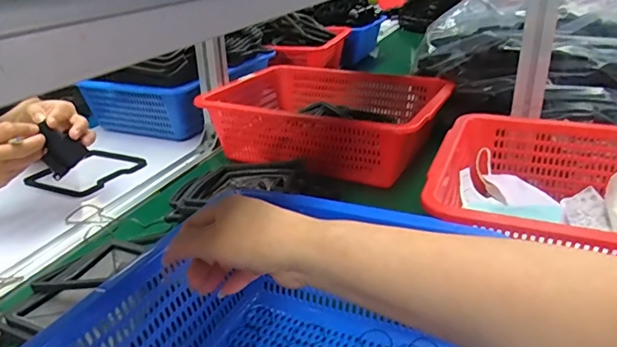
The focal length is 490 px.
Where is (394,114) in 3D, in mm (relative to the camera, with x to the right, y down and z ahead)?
(167, -115, 957)

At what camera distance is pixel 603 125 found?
63.8 cm

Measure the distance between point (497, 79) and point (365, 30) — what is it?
2.141 feet

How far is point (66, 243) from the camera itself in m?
0.65

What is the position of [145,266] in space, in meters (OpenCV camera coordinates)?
(-0.152, 0.087, 0.458)

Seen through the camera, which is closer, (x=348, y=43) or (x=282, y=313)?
(x=282, y=313)

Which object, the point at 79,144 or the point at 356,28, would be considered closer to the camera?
the point at 79,144

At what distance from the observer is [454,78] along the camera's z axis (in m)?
0.85

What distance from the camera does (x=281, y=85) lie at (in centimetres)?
101.7

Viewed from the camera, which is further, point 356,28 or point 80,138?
point 356,28

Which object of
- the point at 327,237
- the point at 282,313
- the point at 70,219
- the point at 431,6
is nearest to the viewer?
the point at 327,237

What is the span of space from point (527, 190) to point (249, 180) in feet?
1.25

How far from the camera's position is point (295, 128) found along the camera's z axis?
0.76m

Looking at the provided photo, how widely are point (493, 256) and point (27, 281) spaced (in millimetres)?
540

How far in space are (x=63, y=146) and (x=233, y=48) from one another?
416mm

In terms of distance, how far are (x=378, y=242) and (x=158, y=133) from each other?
2.445ft

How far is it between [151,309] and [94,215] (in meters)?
0.30

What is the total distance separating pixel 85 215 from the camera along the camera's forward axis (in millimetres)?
704

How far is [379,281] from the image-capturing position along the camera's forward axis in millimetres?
299

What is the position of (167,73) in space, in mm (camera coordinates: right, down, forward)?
(-244, -173, 850)

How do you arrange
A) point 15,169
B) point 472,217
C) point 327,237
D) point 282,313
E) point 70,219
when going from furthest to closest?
point 70,219 > point 15,169 > point 282,313 > point 472,217 > point 327,237

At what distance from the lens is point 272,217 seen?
32.9 cm

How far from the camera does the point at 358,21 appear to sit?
138.7cm
